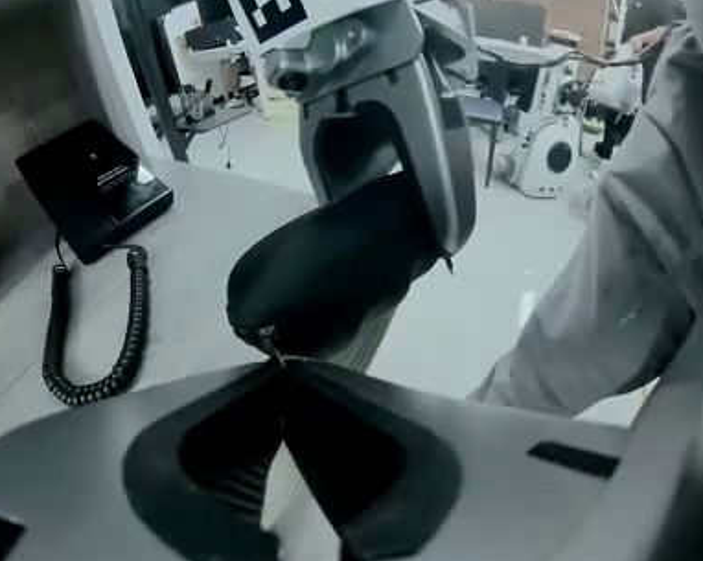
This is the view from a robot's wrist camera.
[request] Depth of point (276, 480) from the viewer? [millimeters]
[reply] About 132 millimeters.
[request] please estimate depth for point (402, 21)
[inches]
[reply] About 3.5 inches.
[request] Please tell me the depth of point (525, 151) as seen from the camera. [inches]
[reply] About 57.1 inches.
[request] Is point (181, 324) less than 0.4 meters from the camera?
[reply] Yep.
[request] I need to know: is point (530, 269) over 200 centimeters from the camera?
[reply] Nope.
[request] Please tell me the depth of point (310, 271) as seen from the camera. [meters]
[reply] About 0.117 meters.
